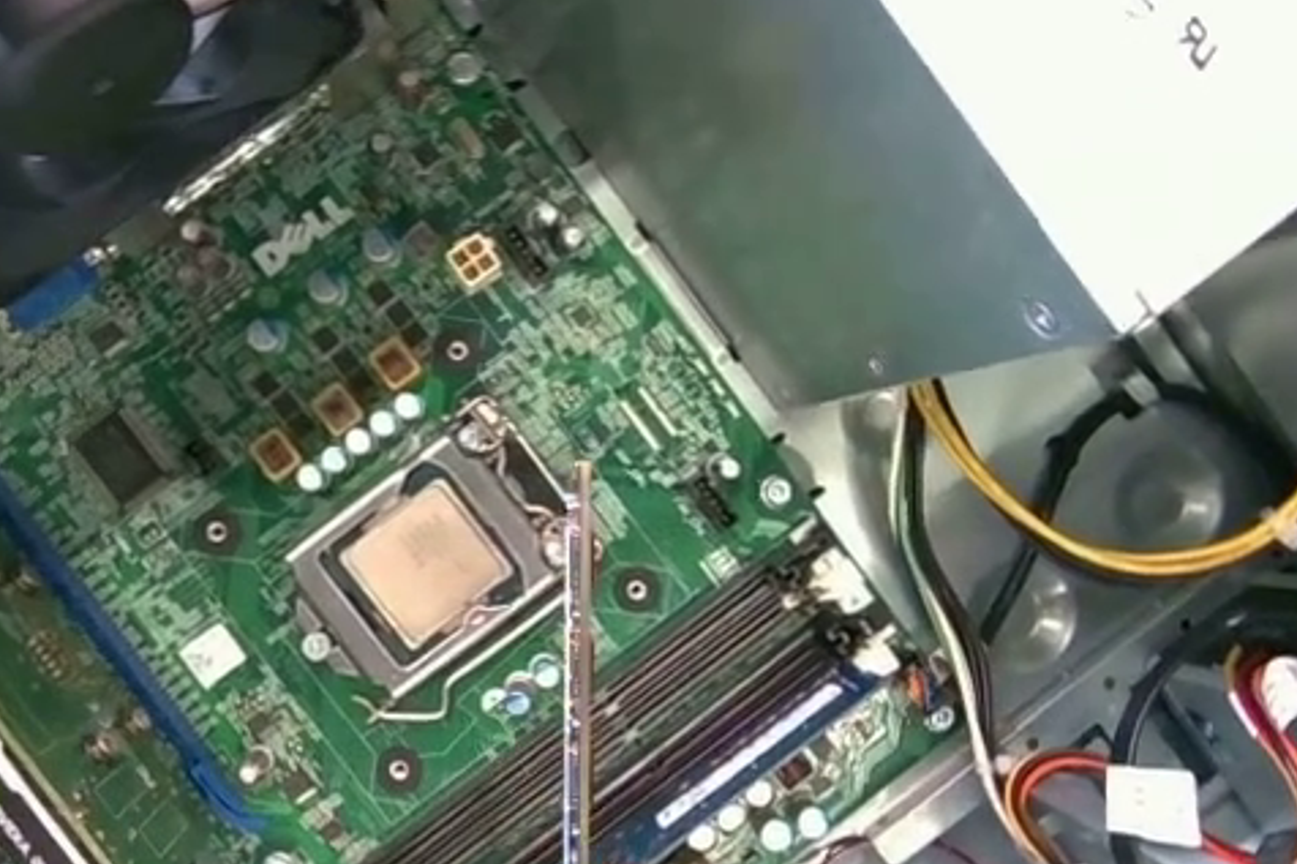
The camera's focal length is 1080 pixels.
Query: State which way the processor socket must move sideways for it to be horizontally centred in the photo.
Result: right
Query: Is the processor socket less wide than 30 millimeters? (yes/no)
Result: No
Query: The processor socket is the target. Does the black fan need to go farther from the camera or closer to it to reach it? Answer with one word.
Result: farther
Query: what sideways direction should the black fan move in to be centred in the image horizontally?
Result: right
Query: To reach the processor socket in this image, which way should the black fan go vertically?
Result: down
